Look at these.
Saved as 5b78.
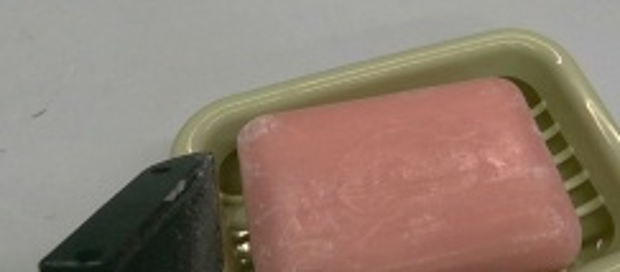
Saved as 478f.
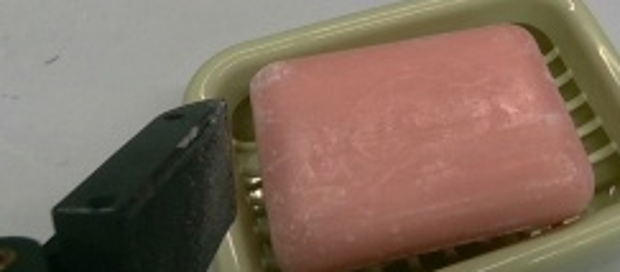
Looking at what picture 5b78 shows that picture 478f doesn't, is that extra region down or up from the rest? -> up
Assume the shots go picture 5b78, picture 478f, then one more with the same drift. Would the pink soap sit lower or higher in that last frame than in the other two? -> higher
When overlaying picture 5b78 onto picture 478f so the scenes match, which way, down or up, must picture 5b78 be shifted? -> up
